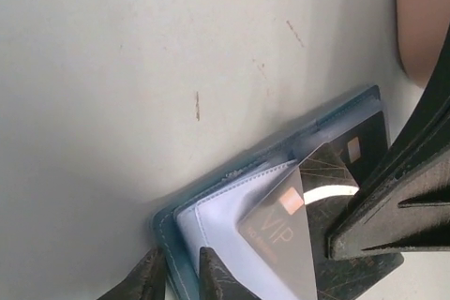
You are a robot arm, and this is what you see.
To turn away from the dark credit card located at (294,236), should the wrist camera pan right or left?
left
Would a gripper nudging the peach-pink tray located at (431,30) straight to the image's vertical midline push it left or right?
left
